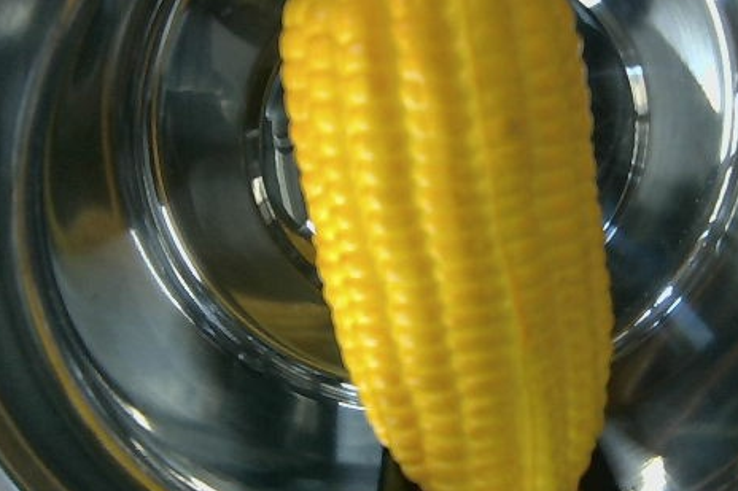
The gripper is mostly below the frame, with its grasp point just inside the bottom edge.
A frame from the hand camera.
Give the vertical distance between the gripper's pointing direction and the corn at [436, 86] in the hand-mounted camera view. Up by 80 mm.
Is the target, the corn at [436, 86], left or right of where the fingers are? Left.
